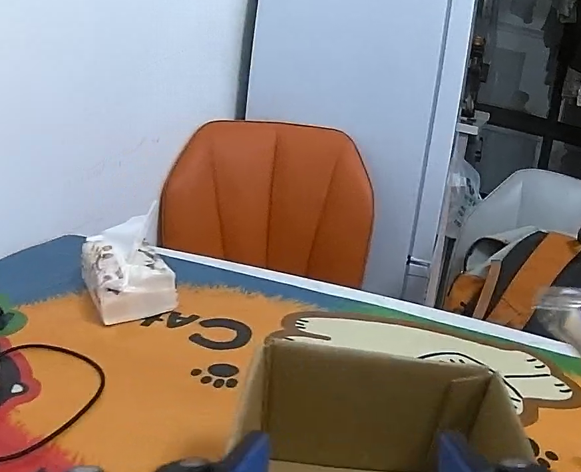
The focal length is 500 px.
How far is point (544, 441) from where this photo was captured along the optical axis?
0.368 meters

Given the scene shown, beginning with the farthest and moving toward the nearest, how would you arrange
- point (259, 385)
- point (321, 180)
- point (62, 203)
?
point (321, 180) > point (62, 203) > point (259, 385)

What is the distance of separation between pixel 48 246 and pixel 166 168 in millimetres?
389

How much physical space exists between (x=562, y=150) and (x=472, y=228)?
2521mm

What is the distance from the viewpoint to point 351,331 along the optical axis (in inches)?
21.41

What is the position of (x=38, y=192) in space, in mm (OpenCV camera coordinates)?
(-422, -88, 756)

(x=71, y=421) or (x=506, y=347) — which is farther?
(x=506, y=347)

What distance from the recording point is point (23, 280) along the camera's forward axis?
0.610m

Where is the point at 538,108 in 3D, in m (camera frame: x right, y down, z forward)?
(1.609, -0.919, 2.972)

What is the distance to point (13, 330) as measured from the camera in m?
0.486

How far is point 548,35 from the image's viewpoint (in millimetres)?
2876

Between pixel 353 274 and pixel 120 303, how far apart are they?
684mm

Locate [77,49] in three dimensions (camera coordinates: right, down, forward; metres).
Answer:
(-0.370, -0.331, 0.761)

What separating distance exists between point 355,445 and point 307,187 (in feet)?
2.818

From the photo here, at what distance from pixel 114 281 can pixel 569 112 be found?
318.1cm

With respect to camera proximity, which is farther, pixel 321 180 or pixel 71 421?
pixel 321 180

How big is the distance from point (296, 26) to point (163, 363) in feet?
3.172

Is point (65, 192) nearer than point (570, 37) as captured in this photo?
Yes

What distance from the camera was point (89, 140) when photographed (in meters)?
0.845

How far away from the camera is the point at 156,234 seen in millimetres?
1083

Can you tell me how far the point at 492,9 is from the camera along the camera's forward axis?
2974mm

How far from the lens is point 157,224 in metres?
1.084

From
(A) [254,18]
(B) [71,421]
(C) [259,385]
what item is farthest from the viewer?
(A) [254,18]
